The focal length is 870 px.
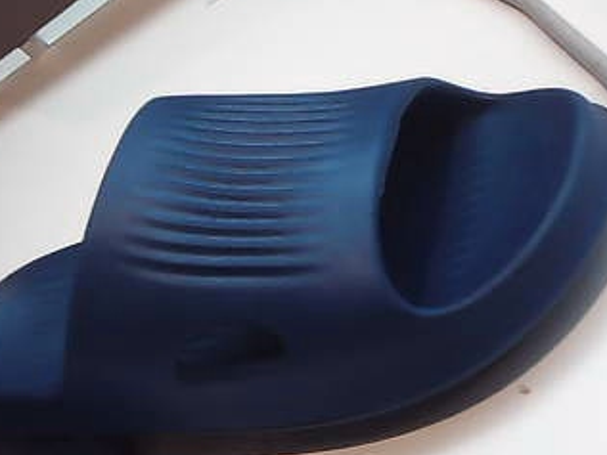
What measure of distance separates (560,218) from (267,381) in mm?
92

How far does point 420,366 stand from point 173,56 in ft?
1.411

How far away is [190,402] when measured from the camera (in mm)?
266

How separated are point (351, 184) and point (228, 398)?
0.074m

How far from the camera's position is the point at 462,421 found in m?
0.243

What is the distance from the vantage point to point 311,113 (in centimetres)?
28.3

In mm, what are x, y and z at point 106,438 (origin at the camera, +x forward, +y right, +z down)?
(309, -71, 76)

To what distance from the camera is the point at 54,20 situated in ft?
2.809

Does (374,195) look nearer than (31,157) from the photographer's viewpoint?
Yes

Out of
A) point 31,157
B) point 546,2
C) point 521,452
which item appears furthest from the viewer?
point 31,157

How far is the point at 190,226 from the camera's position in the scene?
25.7cm

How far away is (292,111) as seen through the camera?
0.286 meters

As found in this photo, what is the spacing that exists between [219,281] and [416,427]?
7.0cm

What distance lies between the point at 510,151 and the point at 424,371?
0.075 m

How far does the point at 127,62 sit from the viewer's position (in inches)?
26.74

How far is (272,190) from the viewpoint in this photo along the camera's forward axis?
25.8 centimetres

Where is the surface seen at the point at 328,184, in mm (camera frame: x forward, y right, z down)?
(252, 7, -12)

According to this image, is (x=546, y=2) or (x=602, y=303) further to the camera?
(x=546, y=2)

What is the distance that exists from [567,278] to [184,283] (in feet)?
0.344

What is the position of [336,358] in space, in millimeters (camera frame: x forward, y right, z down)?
(238, 9, 36)

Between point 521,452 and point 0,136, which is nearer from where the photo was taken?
point 521,452

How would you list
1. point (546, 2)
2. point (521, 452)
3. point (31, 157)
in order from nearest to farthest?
point (521, 452) < point (546, 2) < point (31, 157)

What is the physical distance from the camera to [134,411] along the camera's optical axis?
279 millimetres
